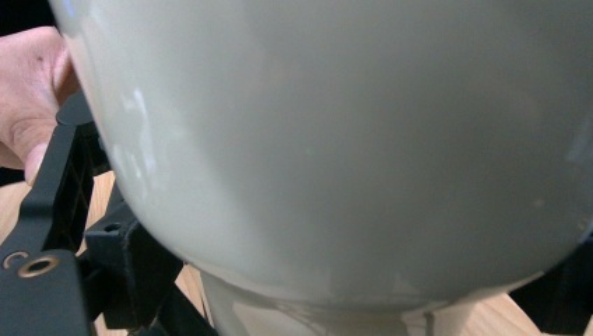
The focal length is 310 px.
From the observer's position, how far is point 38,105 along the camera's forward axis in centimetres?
11.7

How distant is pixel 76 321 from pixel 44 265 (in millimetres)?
20

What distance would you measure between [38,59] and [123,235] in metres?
0.112

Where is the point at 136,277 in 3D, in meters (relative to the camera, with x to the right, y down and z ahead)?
(-0.035, 0.024, 0.065)

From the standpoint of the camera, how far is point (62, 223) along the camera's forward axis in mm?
89

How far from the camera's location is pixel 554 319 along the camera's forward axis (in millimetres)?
65

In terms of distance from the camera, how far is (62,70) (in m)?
0.127

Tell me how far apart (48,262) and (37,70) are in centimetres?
10.3

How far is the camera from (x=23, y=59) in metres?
0.123

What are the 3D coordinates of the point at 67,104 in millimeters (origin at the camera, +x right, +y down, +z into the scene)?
(-88, -24, 116)

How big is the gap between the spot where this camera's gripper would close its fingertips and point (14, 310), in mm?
85

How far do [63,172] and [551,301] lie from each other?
5.17 inches

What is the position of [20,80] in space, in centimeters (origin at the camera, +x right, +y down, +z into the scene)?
(-10.9, -3.5, 12.0)

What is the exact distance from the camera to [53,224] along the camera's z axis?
0.268 ft

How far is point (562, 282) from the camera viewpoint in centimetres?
6.2

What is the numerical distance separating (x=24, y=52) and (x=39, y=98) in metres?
0.024

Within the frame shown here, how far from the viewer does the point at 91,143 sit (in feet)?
0.359

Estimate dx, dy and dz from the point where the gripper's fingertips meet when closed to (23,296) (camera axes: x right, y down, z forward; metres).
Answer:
(-0.056, 0.016, -0.060)

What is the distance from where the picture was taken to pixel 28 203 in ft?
0.267

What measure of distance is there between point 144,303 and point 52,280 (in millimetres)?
19
